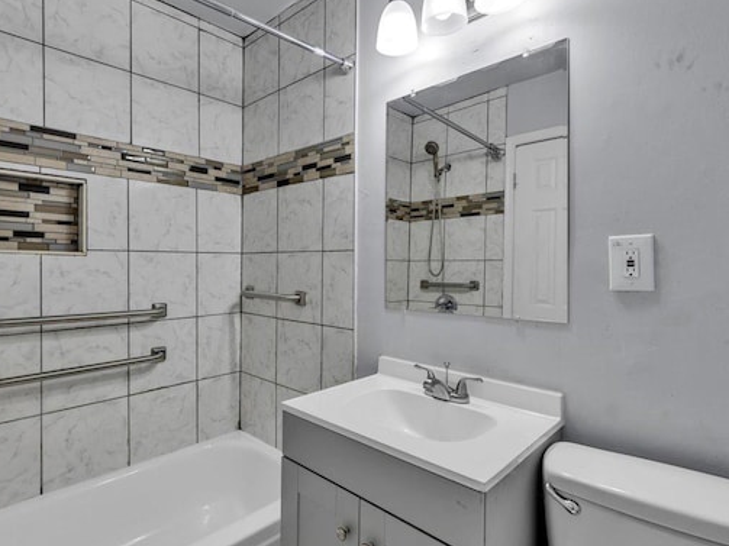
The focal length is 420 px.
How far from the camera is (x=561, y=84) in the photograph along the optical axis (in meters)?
1.10

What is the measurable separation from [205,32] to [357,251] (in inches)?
52.2

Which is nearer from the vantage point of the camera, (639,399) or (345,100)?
(639,399)

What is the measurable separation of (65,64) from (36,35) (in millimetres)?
117

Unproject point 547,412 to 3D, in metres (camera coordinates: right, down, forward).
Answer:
(0.46, 0.35, 1.12)

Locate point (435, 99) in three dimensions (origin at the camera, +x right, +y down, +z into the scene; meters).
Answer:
(0.22, -0.55, 1.35)

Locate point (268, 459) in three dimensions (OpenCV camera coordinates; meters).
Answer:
(-0.44, 0.84, 1.90)

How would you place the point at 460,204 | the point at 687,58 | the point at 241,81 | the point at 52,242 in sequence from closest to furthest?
the point at 687,58 → the point at 460,204 → the point at 52,242 → the point at 241,81

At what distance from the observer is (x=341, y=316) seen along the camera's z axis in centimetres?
165

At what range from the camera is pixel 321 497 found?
108cm

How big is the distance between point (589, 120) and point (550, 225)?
0.86ft

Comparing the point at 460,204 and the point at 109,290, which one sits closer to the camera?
the point at 460,204

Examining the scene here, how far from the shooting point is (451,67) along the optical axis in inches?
51.4

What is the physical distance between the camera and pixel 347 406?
120 centimetres

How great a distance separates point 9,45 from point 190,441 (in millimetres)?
1738

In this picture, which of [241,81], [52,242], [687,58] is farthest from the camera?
[241,81]

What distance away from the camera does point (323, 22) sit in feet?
5.58

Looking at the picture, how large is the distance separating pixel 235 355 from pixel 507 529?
1.55 metres

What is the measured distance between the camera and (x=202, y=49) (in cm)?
192

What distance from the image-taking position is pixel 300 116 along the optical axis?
1792 millimetres

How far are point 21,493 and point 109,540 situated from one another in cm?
37

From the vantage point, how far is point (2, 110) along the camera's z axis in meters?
1.37

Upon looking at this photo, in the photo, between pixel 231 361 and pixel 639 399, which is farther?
pixel 231 361
